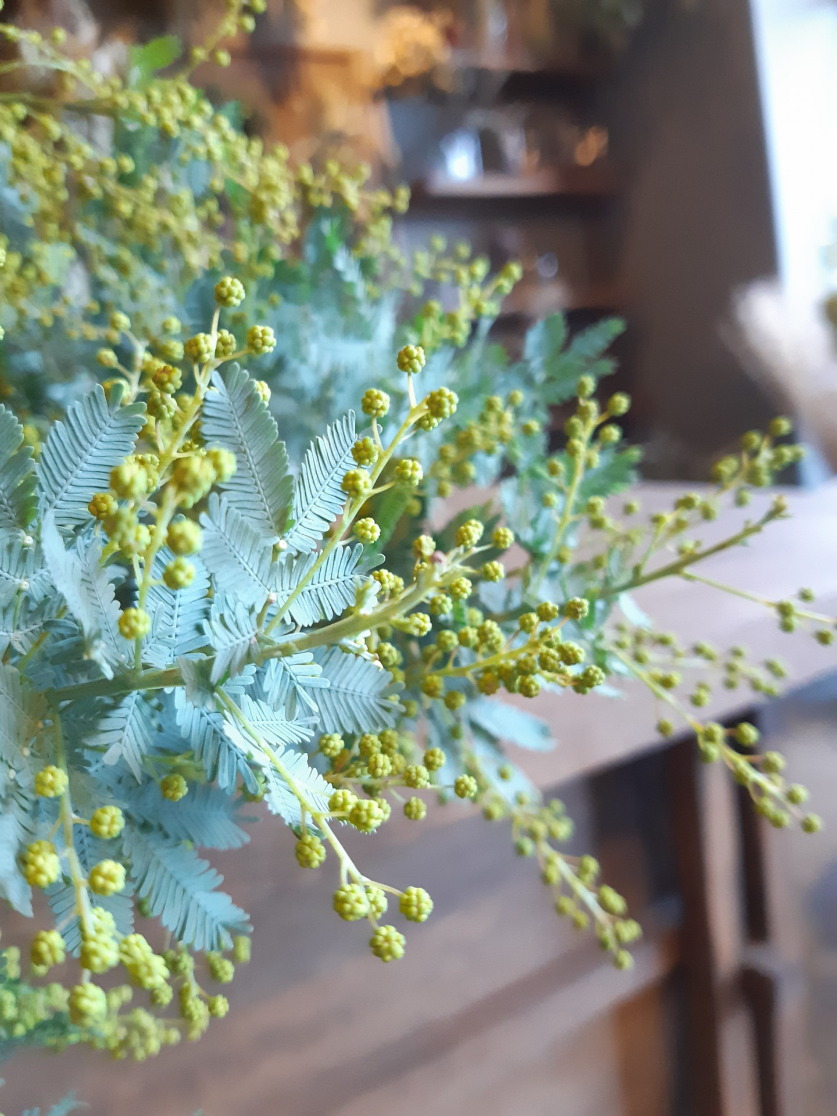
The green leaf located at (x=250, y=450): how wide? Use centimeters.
1.0 cm.
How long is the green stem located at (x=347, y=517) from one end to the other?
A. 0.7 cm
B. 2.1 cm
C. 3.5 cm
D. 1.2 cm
C. 3.5 cm
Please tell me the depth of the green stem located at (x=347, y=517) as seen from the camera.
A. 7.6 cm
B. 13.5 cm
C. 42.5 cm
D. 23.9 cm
B. 13.5 cm
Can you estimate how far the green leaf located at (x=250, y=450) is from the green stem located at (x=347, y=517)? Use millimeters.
15 mm.
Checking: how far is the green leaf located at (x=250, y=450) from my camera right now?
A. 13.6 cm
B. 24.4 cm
A. 13.6 cm
